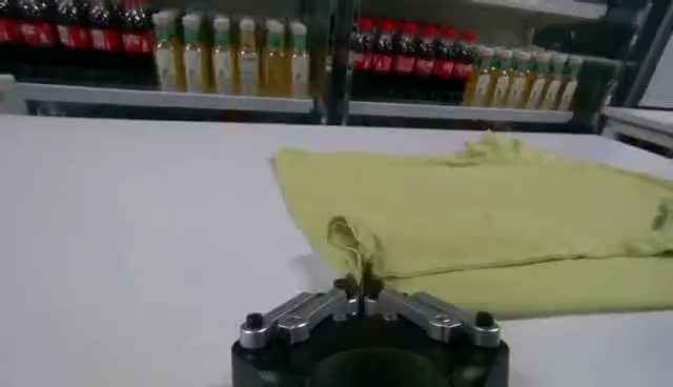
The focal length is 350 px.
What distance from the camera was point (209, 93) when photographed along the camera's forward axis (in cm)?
99.1

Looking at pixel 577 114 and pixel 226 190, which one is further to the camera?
pixel 577 114

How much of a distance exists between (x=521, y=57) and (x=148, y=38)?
1.154 m

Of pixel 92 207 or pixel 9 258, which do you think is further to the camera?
pixel 92 207

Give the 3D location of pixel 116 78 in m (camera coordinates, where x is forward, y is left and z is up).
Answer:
(0.924, 0.594, 0.321)

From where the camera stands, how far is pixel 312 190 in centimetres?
34.7

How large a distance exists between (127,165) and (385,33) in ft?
2.989

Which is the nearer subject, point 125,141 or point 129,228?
point 129,228

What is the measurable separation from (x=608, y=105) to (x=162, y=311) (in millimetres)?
1509

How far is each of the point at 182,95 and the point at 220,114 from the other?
0.186m

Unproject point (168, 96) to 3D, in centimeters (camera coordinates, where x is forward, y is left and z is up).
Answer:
(94.5, 46.2, 27.9)

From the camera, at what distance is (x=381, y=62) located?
1073 millimetres

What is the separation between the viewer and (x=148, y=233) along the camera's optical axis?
0.861 ft

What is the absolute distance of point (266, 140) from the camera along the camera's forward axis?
484mm

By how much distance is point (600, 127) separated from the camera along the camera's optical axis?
120.8 centimetres

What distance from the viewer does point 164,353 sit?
0.174 metres

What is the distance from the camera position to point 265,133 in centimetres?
51.2

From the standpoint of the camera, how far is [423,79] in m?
1.133

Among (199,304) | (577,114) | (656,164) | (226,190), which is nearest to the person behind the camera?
(199,304)

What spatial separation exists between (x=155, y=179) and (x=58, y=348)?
0.661ft

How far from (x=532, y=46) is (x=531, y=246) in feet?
5.191

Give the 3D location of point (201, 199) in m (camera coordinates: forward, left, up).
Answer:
(0.317, 0.125, -0.001)

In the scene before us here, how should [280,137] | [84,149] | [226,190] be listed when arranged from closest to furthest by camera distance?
[226,190] < [84,149] < [280,137]
